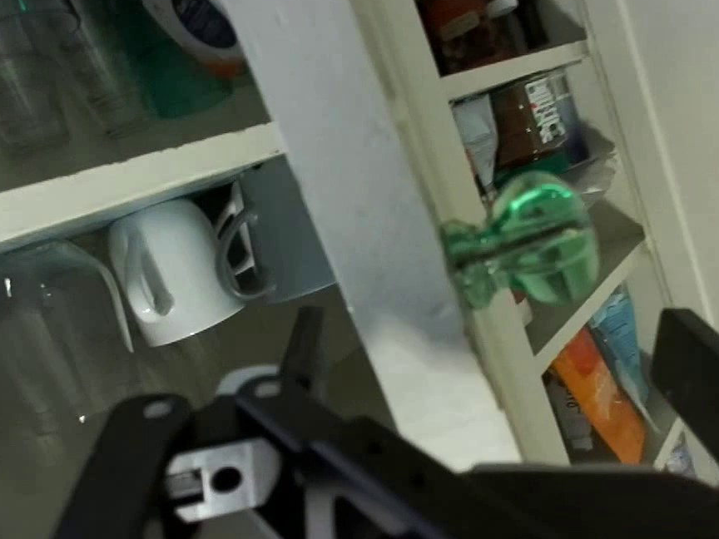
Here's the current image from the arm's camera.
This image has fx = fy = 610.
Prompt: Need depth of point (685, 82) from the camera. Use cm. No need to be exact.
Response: 70 cm.

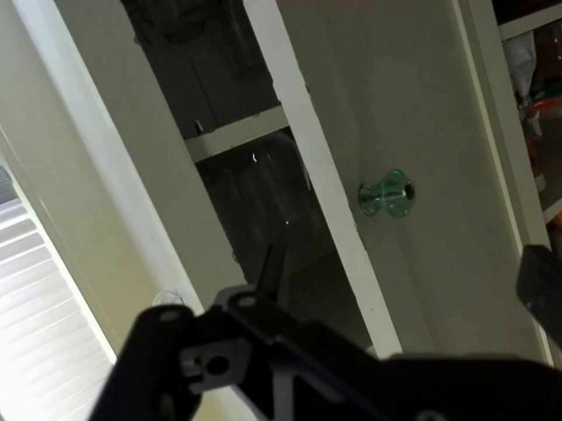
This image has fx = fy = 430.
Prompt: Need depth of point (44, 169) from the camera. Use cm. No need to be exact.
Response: 59 cm.

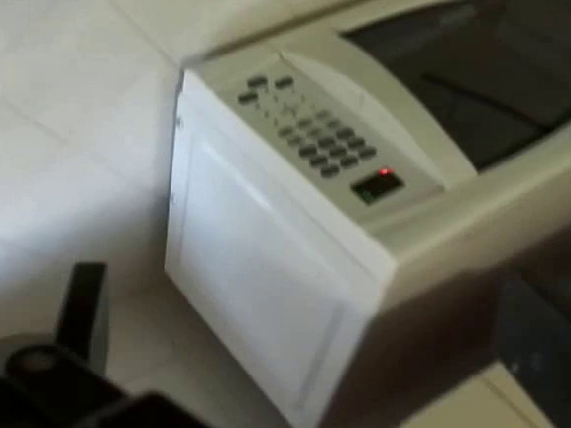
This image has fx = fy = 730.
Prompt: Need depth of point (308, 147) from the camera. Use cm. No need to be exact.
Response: 55 cm.

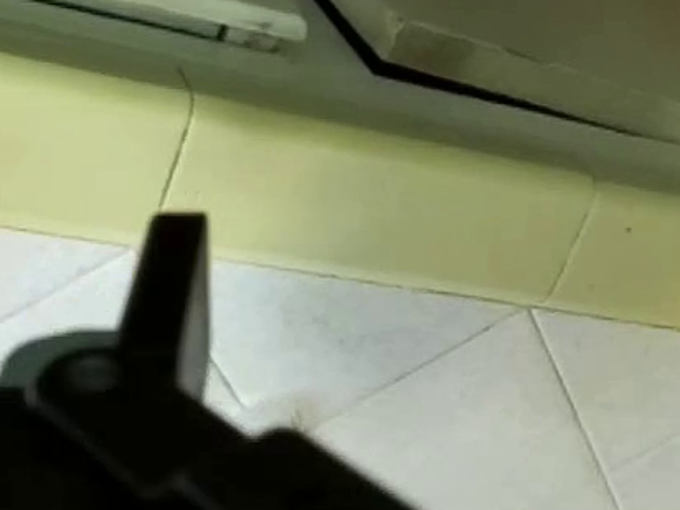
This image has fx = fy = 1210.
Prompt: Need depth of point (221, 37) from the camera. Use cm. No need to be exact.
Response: 44 cm.

